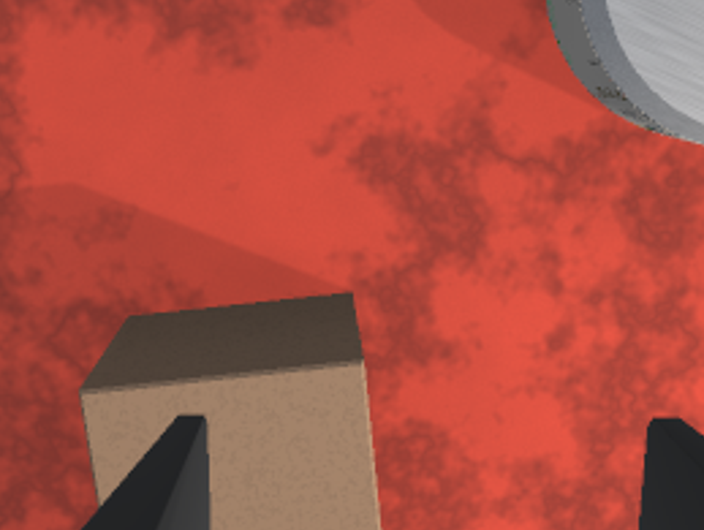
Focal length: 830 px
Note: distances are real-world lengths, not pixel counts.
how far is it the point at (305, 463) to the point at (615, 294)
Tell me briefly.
The distance is about 100 millimeters.
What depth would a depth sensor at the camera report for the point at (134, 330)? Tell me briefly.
Approximately 212 millimeters.
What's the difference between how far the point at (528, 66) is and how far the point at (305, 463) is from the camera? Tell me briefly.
Just about 30 millimeters.
